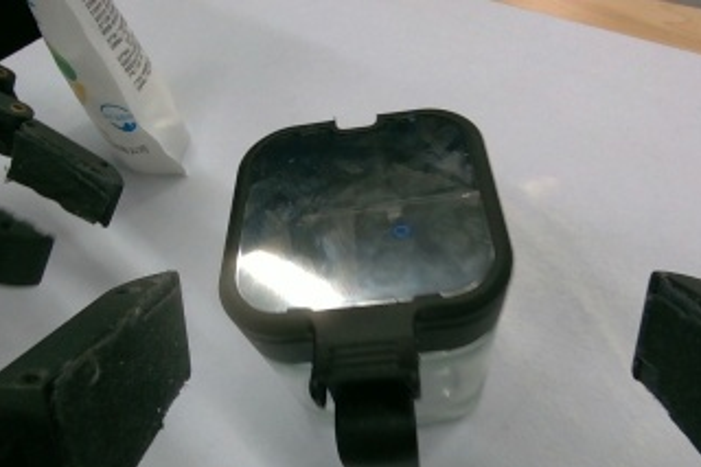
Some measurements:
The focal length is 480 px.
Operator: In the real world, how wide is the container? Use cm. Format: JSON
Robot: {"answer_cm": 6.9}
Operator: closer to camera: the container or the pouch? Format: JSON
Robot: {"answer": "container"}
